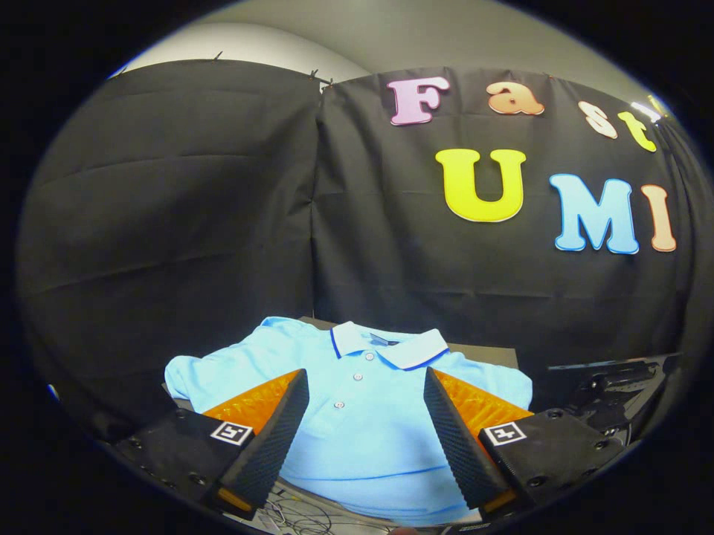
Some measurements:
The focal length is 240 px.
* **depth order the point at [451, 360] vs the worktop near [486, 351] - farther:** worktop near [486, 351]
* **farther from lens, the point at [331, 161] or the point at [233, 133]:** point at [331, 161]
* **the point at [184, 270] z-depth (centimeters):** 59
